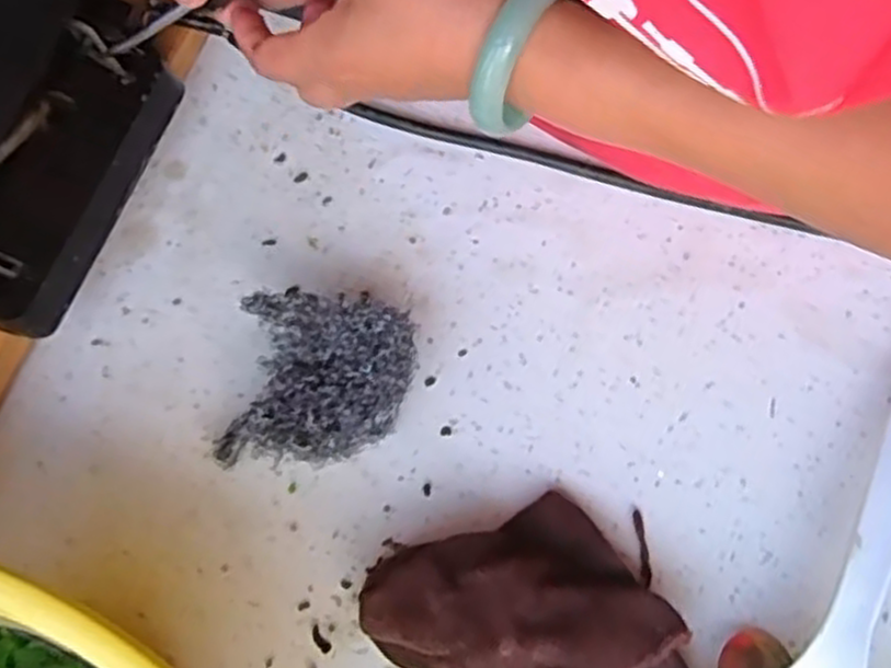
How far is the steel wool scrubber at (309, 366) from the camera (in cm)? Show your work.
Edge pixels: (215, 456), (408, 315)
Real span ≈ 12.1 cm
Span in pixels = sqrt((408 - 215)^2 + (456 - 315)^2) = 239 px
Focal length ≈ 810 px
Distance from the camera = focal length * real span / span in pixels = 810 * 12.1 / 239 = 41.0 cm
